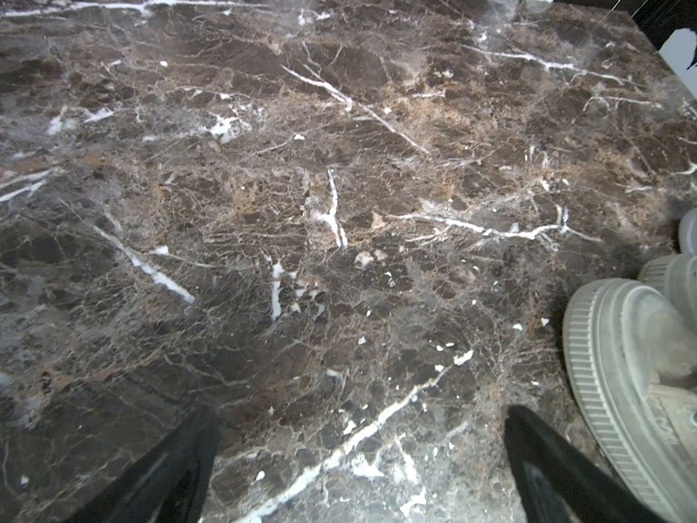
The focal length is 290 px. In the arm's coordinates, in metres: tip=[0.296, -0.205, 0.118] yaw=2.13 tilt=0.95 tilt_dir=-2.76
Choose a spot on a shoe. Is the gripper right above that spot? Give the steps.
Shoe: pixel (675, 416)
Where the gripper would land: (317, 414)
Error right in the image ≈ 0.225 m
Error up in the image ≈ -0.002 m
Image right, in the arm's axes = (cos(yaw), sin(yaw)) = (cos(2.13), sin(2.13)) = (-0.531, 0.848)
Image up, in the arm's axes = (-sin(yaw), cos(yaw)) = (-0.848, -0.531)
Move = error right * image right + error up * image up = 0.225 * (-0.531, 0.848) + (-0.002) * (-0.848, -0.531) = (-0.118, 0.192) m
Goal = tip + move = (0.296, -0.205) + (-0.118, 0.192) = (0.178, -0.013) m
Length of the move = sqrt((-0.118)^2 + 0.192^2) = 0.225 m
Lined up (within 0.02 m)? 0.225 >= 0.02, so no
